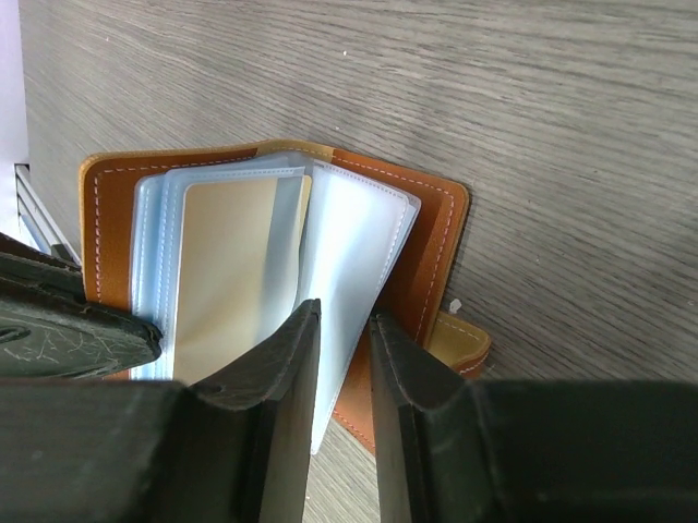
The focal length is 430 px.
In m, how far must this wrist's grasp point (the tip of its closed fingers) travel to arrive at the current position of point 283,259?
0.028

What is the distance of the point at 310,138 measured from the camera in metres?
0.168

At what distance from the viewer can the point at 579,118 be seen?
102mm

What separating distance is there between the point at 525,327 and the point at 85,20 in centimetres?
37.9

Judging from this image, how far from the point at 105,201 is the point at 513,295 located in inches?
4.50

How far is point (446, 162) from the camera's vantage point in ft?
0.422

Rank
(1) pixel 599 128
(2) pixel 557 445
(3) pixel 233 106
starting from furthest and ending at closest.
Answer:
(3) pixel 233 106, (1) pixel 599 128, (2) pixel 557 445

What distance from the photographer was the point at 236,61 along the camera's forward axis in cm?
19.6

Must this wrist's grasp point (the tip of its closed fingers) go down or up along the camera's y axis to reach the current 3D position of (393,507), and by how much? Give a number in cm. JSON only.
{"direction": "down", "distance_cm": 2.9}

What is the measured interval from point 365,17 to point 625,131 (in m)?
0.090

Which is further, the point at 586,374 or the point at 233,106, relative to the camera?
the point at 233,106

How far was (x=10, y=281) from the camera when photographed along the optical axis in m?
0.118

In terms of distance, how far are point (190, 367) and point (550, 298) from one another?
115 millimetres

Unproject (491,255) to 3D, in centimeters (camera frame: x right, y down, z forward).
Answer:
(4.0, -0.2, 12.3)

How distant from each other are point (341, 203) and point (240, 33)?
0.108 m

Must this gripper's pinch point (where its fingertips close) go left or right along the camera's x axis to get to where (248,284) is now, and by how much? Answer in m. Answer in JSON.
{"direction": "left", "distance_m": 0.032}

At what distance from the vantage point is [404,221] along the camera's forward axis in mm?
125

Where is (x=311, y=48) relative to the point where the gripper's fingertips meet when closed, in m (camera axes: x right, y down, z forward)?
(-0.012, -0.099, 0.012)

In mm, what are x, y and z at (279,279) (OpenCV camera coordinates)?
(-25, 7, 154)

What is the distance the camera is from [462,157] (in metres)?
0.124

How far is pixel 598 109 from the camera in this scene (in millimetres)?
99

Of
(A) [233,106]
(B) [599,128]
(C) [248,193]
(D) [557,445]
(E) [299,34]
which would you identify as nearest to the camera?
(D) [557,445]

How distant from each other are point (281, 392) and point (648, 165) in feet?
0.302

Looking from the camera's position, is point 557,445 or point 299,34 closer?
point 557,445

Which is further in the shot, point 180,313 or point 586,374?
point 180,313

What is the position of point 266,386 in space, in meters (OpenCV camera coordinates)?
(-0.015, 0.023, 0.077)

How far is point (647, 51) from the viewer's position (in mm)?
91
